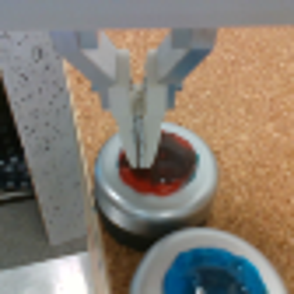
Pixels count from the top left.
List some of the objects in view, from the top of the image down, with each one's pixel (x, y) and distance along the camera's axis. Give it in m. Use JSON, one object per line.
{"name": "silver metal container", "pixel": [120, 204], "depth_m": 0.182}
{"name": "silver metal container", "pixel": [148, 278], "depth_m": 0.151}

